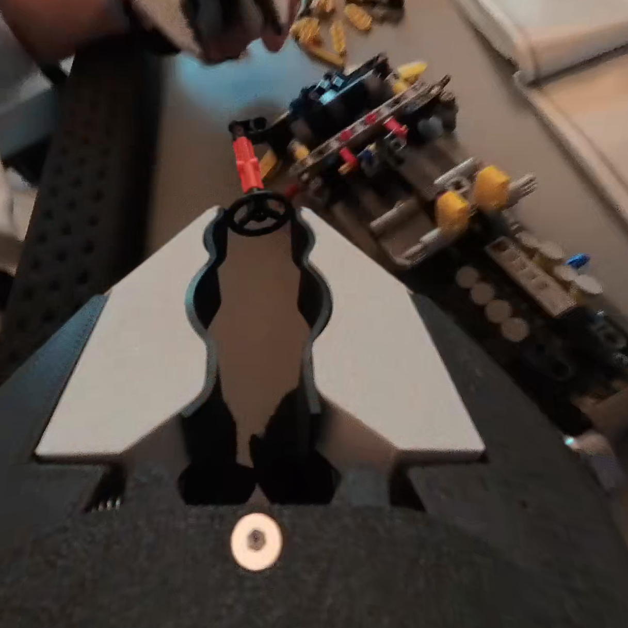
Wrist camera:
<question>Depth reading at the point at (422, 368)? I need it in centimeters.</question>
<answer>Around 8.2 centimeters.</answer>
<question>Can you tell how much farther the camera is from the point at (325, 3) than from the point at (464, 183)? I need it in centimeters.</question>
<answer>Around 13.4 centimeters.</answer>
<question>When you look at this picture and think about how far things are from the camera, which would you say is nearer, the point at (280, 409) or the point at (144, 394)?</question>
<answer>The point at (144, 394).</answer>
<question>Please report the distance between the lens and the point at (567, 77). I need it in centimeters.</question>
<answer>Around 21.8 centimeters.</answer>
